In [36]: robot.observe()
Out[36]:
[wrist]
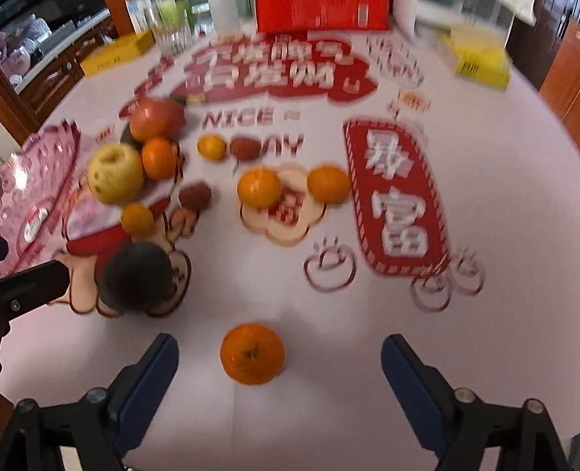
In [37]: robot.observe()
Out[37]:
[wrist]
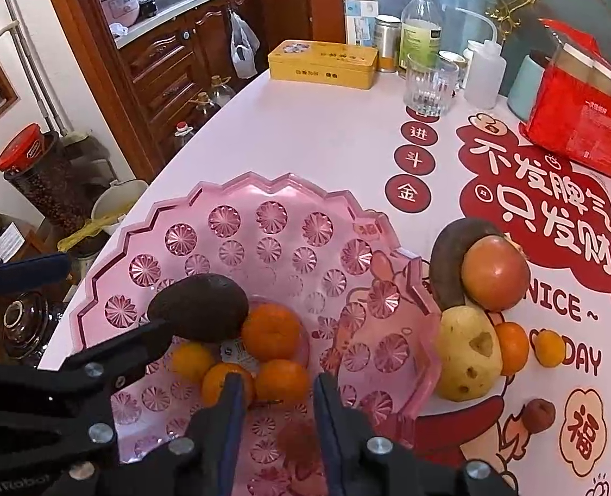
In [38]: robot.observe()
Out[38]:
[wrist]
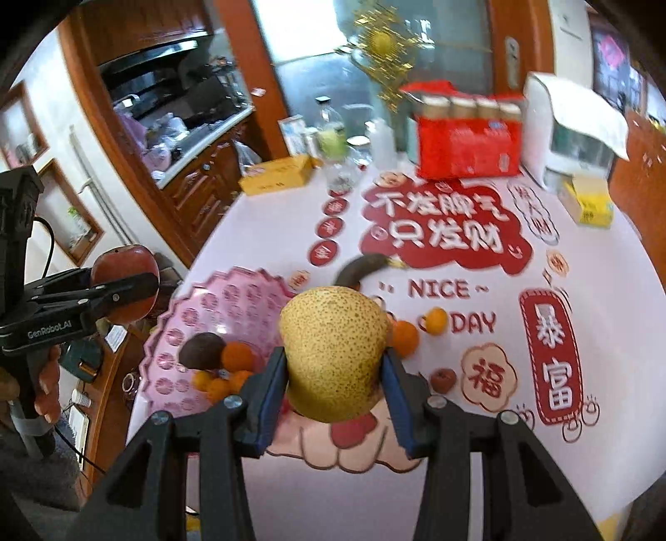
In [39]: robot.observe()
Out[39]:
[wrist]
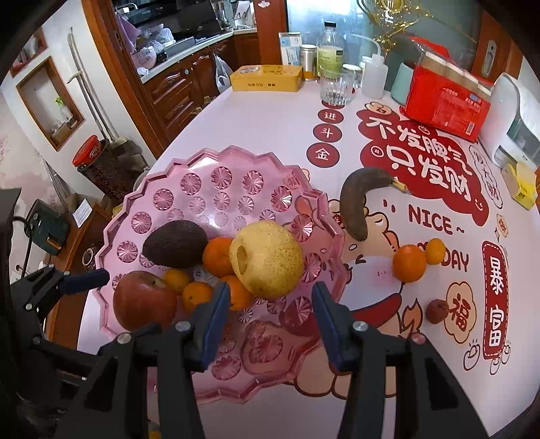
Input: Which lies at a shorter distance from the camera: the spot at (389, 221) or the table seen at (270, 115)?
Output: the spot at (389, 221)
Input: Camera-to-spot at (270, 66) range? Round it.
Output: 44 cm
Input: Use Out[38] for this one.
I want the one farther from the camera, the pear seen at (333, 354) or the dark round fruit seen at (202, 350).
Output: the dark round fruit
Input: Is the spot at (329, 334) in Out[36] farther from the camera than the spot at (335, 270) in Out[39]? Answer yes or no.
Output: yes
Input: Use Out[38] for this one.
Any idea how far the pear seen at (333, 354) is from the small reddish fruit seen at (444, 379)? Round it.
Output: 21 cm
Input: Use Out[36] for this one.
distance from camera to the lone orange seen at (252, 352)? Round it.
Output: 17 cm
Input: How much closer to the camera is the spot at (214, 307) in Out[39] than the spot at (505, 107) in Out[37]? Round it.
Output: 43 cm
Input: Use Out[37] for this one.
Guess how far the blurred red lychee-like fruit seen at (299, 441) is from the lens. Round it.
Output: 20 cm
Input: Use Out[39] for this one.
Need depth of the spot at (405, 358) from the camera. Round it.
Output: 6 cm
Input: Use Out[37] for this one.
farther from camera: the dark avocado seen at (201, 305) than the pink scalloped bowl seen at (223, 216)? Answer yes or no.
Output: no
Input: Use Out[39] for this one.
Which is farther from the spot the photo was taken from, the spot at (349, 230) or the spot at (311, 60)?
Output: the spot at (311, 60)
